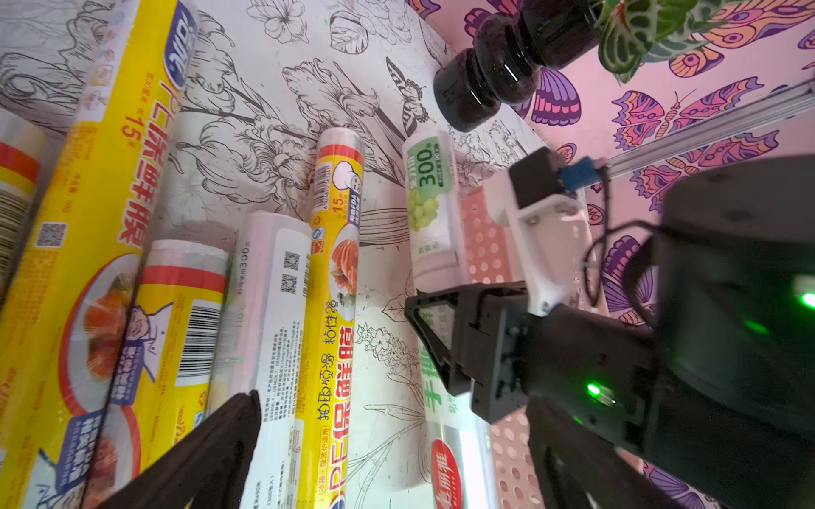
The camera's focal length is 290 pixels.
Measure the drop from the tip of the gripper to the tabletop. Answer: Approx. 0.136 m
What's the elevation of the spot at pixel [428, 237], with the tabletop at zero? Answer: Approx. 0.066 m
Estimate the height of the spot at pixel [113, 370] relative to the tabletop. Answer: Approx. 0.025 m
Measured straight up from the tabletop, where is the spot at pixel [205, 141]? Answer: Approx. 0.000 m
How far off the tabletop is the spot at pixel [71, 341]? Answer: Approx. 0.039 m
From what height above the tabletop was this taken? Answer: Approx. 0.220 m
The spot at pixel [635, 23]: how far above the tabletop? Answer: Approx. 0.204 m
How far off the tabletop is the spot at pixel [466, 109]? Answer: Approx. 0.029 m
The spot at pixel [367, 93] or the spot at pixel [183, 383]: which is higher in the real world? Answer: The spot at pixel [183, 383]
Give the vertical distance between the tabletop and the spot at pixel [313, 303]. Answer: Approx. 0.031 m
